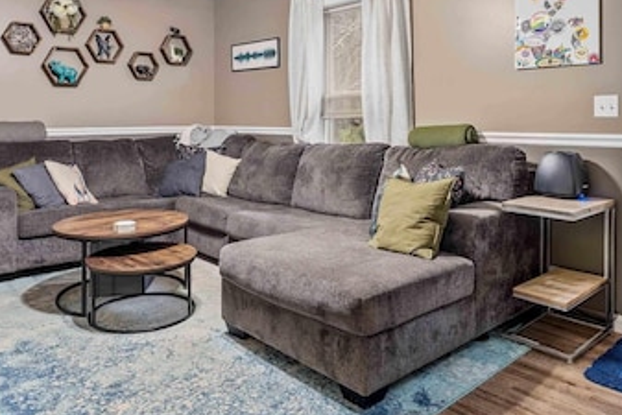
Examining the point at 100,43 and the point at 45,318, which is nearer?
the point at 45,318

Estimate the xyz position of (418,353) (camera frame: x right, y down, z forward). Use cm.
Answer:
(44, 60, 238)

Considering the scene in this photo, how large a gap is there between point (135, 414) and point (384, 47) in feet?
9.87

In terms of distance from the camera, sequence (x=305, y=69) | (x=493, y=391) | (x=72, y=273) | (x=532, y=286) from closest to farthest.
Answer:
(x=493, y=391) → (x=532, y=286) → (x=72, y=273) → (x=305, y=69)

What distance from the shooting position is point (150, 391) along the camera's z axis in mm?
2348

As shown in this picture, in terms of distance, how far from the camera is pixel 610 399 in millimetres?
2321

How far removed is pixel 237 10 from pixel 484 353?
13.9 feet

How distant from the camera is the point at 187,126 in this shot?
5869 millimetres

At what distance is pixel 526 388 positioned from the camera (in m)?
2.42

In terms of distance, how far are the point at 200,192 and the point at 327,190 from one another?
1.34 m

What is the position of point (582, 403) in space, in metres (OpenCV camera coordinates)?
(1.08, 0.78, 2.29)

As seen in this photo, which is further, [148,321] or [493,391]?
[148,321]

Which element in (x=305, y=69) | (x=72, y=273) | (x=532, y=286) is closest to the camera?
(x=532, y=286)

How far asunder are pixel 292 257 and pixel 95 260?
118 cm

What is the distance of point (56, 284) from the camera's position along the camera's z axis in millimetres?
3880

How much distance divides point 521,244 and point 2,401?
2478 millimetres

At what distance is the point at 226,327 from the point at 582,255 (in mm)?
1977

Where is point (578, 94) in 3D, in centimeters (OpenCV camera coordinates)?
(144, -60, 317)

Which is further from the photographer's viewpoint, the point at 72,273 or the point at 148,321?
the point at 72,273

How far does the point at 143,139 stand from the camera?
5.35 meters

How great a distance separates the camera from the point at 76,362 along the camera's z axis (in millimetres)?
2638

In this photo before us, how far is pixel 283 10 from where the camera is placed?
517 centimetres

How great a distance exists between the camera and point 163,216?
3.58 m
